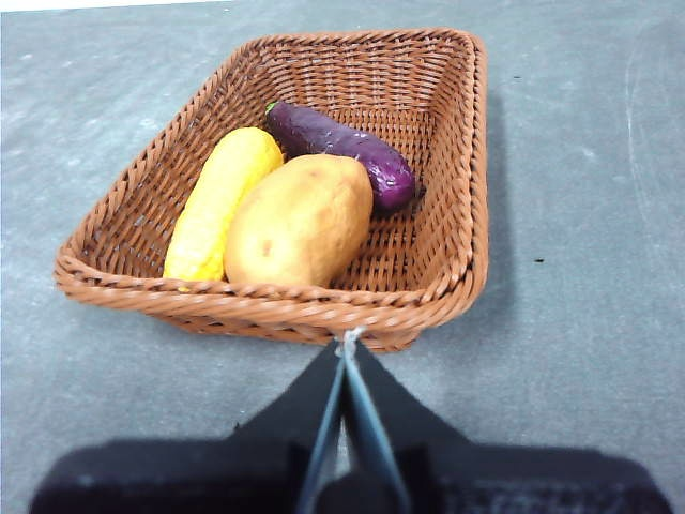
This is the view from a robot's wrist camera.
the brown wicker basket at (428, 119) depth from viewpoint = 0.382 m
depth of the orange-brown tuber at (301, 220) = 0.221 m
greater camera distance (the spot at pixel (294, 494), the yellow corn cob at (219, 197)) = the yellow corn cob at (219, 197)
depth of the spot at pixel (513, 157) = 0.351 m
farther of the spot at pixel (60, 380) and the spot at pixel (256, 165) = the spot at pixel (256, 165)
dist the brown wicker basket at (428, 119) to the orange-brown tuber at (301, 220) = 0.204 m
